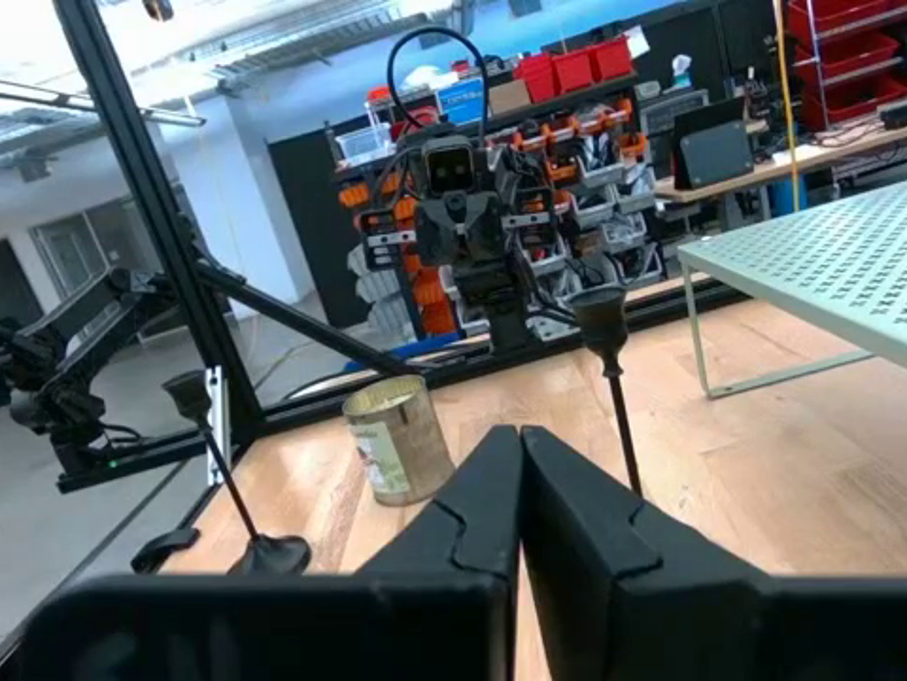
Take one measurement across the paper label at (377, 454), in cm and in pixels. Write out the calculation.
Physical size ≈ 6.5 cm
Edge pixels: (366, 424), (393, 493)
Size in the image = √((393 - 366)² + (493 - 424)²) = 74 px
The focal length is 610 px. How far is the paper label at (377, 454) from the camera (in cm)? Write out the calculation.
Depth = focal length × physical size / size in the image = 610 × 6.5 / 74 = 53.6 cm
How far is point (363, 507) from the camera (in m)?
0.532
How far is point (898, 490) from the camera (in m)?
0.352
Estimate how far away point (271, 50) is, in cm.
358.9
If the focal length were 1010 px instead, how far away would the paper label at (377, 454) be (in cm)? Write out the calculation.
Depth = focal length × physical size / size in the image = 1010 × 6.5 / 74 = 88.7 cm
